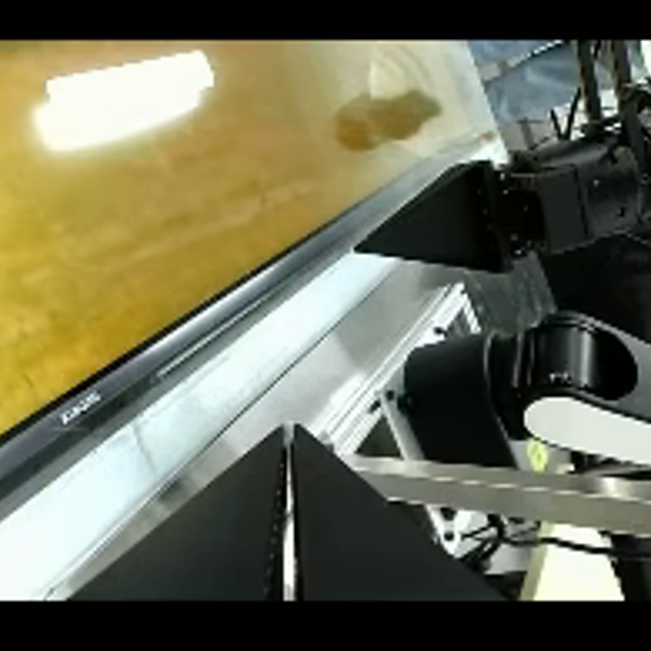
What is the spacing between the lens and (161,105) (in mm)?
526

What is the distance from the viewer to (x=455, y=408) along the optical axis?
63.0 centimetres

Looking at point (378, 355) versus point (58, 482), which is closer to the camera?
point (58, 482)

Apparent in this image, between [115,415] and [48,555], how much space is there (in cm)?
8.8

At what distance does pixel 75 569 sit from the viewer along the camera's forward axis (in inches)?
14.43

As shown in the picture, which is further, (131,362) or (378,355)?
(378,355)

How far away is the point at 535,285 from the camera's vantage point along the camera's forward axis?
1.106 meters

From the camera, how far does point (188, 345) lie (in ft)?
1.615

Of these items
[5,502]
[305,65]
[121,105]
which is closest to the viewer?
[5,502]

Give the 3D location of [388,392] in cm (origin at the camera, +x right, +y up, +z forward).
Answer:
(5.0, -5.3, 63.4)

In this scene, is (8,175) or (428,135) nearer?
(8,175)

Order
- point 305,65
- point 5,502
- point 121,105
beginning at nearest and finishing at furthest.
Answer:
point 5,502, point 121,105, point 305,65

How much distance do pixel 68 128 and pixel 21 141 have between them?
3.7 centimetres

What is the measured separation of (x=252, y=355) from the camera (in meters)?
0.526

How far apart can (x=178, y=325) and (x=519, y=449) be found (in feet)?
0.964

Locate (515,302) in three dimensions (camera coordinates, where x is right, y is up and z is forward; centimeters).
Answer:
(23.8, 2.9, 101.9)

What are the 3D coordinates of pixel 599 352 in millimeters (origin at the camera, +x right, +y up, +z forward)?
(191, -19, 572)

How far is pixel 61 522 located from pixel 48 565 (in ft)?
0.070

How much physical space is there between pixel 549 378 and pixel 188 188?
278 millimetres

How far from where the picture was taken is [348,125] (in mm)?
754

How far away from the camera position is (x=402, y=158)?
33.26 inches

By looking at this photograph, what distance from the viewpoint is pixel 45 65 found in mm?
443

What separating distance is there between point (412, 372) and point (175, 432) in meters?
0.266
